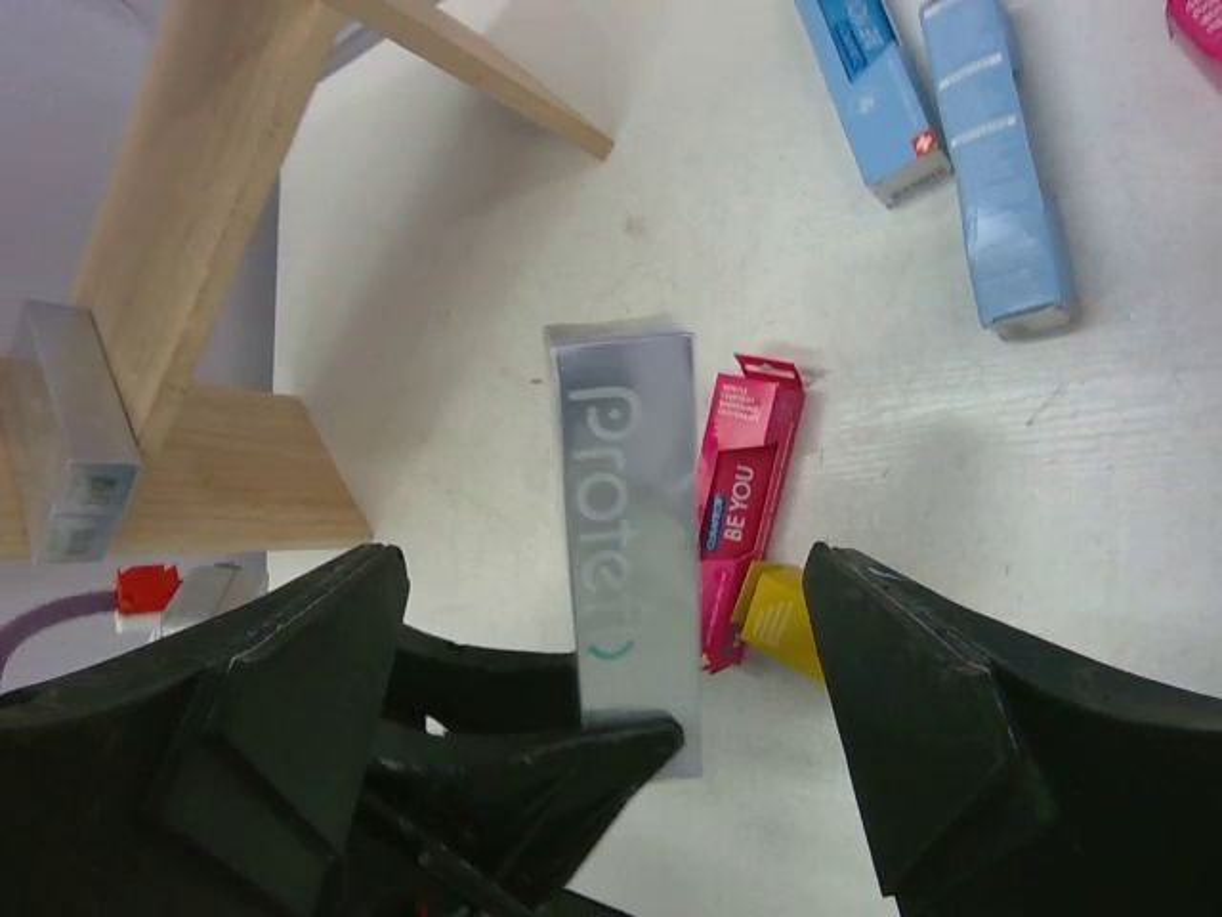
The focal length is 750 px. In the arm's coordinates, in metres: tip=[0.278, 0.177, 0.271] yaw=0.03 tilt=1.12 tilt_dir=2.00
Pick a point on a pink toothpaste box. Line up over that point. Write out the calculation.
Pink toothpaste box: at (757, 405)
Going straight down, the gripper lands at: (955, 545)
Error right in the image ≈ -0.086 m
Error up in the image ≈ 0.074 m
Image right, in the arm's axes = (cos(yaw), sin(yaw)) = (cos(0.03), sin(0.03)) = (1.000, 0.030)
Image up, in the arm's axes = (-sin(yaw), cos(yaw)) = (-0.030, 1.000)
Move = error right · image right + error up · image up = -0.086 · (1.000, 0.030) + 0.074 · (-0.030, 1.000) = (-0.088, 0.071) m
Goal = tip + move = (0.278, 0.177) + (-0.088, 0.071) = (0.190, 0.248) m
Distance to move = √((-0.088)² + 0.071²) = 0.113 m
Lined up before the move (within 0.02 m)? 0.113 ≥ 0.02, so no
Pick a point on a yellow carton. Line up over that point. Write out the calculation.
Yellow carton: at (770, 610)
Going straight down, the gripper lands at: (955, 545)
Error right in the image ≈ -0.083 m
Error up in the image ≈ -0.033 m
Image right, in the arm's axes = (cos(yaw), sin(yaw)) = (cos(0.03), sin(0.03)) = (1.000, 0.030)
Image up, in the arm's axes = (-sin(yaw), cos(yaw)) = (-0.030, 1.000)
Move = error right · image right + error up · image up = -0.083 · (1.000, 0.030) + (-0.033) · (-0.030, 1.000) = (-0.082, -0.035) m
Goal = tip + move = (0.278, 0.177) + (-0.082, -0.035) = (0.196, 0.142) m
Distance to move = √((-0.082)² + (-0.035)²) = 0.089 m
Lined up before the move (within 0.02 m)? 0.089 ≥ 0.02, so no
